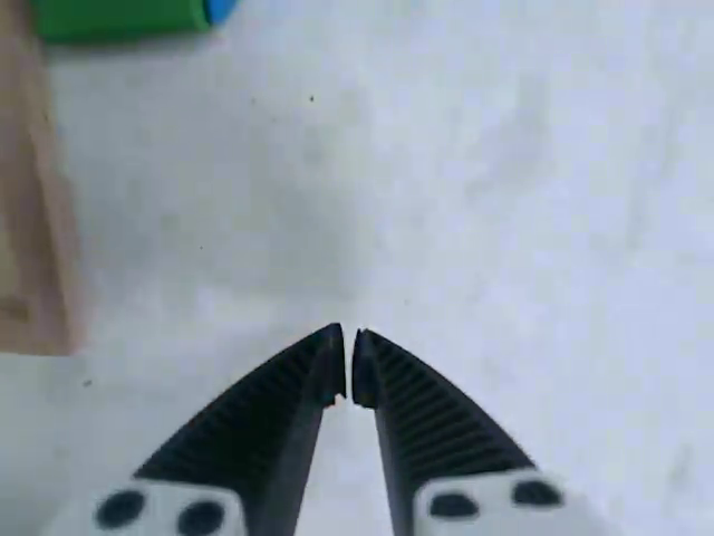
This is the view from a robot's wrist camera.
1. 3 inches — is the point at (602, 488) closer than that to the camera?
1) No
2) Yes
1) No
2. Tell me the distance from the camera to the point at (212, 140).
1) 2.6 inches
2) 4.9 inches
2) 4.9 inches
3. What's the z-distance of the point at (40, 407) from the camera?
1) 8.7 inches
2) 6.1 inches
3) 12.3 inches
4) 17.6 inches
2) 6.1 inches
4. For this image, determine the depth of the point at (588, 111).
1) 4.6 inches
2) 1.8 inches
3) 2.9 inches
1) 4.6 inches
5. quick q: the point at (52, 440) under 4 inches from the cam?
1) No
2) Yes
1) No
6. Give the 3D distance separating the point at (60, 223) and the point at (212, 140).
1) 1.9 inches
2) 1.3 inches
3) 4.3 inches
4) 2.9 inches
1) 1.9 inches
